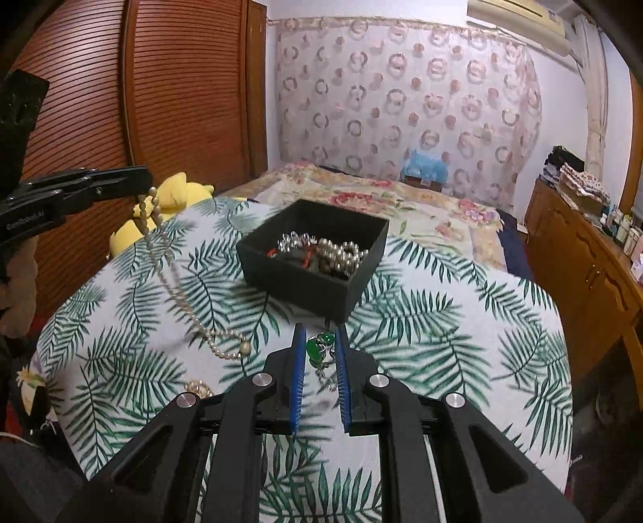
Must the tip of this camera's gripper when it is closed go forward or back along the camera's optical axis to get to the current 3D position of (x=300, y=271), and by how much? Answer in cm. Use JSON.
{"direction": "forward", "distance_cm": 9.0}

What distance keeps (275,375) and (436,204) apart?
1.315m

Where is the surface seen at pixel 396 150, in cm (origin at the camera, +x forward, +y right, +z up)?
(182.0, 63.7, 100.1)

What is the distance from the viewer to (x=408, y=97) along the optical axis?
151.3 centimetres

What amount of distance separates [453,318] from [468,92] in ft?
6.598

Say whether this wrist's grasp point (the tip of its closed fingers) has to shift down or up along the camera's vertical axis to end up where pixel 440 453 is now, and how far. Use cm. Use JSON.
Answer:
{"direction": "down", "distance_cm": 1.9}

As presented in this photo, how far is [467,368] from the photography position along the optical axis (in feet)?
0.628

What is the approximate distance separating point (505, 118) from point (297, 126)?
5.964 ft

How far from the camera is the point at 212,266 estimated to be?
0.309 metres

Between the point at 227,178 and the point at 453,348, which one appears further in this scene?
the point at 227,178

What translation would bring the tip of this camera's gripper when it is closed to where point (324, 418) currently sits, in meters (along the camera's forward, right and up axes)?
(0.039, 0.002, -0.077)

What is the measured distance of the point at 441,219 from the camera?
1.055m

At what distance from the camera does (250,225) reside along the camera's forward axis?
38.8cm

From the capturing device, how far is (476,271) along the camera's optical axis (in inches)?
11.72

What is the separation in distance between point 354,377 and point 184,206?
774mm

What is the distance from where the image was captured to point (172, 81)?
0.671 meters

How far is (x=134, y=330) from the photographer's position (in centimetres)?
22.1

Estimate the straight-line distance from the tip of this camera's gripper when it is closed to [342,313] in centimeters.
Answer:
9.9

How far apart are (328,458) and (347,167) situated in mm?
2219

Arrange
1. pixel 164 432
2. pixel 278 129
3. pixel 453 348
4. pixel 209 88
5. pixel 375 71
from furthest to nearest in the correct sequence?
pixel 278 129
pixel 375 71
pixel 209 88
pixel 453 348
pixel 164 432

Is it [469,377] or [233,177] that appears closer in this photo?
[469,377]

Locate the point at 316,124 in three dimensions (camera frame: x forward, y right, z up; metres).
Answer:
(1.939, -0.034, 1.307)

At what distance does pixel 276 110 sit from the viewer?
1.975 m

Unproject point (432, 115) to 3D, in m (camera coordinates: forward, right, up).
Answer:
(1.530, 0.884, 1.227)

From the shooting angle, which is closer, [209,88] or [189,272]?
[189,272]

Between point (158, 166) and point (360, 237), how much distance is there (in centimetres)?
97.5

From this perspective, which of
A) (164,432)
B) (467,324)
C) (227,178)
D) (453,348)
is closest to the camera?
(164,432)
